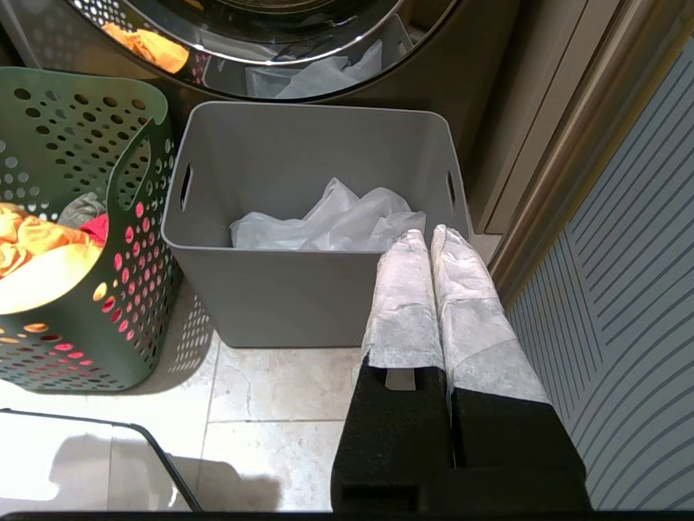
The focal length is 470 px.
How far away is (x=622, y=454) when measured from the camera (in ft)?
0.994

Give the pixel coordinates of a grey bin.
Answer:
(287, 145)

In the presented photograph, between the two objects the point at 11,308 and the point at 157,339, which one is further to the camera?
the point at 157,339

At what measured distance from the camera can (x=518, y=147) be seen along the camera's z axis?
72.9 cm

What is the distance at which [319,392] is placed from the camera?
0.736 metres

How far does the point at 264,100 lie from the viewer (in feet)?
2.208

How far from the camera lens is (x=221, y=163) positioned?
73.9 cm

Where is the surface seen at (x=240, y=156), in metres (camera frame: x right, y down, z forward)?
(-0.161, -0.160, 0.739)

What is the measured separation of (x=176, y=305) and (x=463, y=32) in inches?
24.13

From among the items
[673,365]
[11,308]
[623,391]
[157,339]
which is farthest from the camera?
[157,339]

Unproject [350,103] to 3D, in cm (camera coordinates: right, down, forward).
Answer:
(0.7, -22.9, 68.5)

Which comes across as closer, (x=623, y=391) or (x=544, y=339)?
(x=623, y=391)

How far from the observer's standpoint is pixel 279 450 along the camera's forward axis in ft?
2.228

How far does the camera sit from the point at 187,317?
0.807 m

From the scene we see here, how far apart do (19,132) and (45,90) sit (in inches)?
3.38

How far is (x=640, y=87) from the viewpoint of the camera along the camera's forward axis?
27.4cm

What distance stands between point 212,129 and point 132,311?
0.274 m

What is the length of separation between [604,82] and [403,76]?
449mm
